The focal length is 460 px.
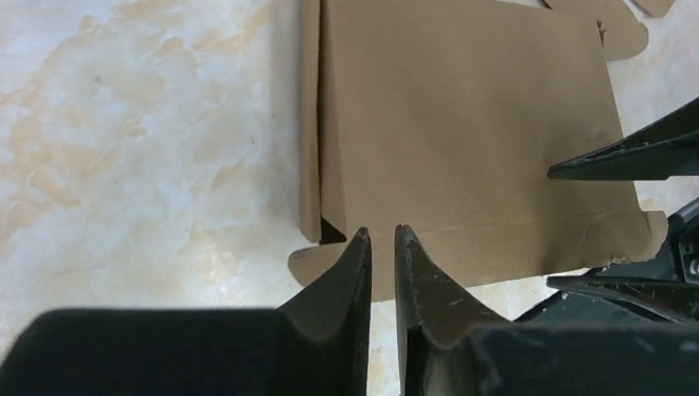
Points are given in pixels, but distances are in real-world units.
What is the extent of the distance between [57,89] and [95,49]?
0.082ft

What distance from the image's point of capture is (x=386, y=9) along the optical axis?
0.23m

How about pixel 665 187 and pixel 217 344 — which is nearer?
pixel 217 344

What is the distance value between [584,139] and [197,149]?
22.4 centimetres

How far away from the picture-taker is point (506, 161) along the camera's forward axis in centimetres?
24.7

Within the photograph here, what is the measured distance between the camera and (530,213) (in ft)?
0.81

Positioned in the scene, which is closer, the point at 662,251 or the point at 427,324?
the point at 427,324

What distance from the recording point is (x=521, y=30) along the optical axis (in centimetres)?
26.4

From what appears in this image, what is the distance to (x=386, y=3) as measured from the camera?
0.773 feet

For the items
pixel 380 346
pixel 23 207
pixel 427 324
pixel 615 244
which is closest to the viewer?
pixel 427 324

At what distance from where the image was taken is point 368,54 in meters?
0.23

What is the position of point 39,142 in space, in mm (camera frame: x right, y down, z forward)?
(-141, -26, 218)

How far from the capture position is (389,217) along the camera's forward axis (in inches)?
8.66

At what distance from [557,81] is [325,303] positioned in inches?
9.54

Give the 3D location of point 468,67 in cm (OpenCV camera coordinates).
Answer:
(6.7, -7.3, 24.8)

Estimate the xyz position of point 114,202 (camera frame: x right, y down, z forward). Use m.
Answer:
(-0.114, 0.002, 0.233)

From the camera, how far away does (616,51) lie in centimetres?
33.0

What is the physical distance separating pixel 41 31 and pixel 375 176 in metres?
0.17

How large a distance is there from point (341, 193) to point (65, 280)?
0.457ft

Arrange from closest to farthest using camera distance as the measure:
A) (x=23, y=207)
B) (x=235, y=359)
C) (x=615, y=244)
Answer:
(x=235, y=359)
(x=23, y=207)
(x=615, y=244)

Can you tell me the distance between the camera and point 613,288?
20.6 cm

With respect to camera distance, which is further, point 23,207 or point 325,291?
point 23,207

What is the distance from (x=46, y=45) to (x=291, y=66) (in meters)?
0.11
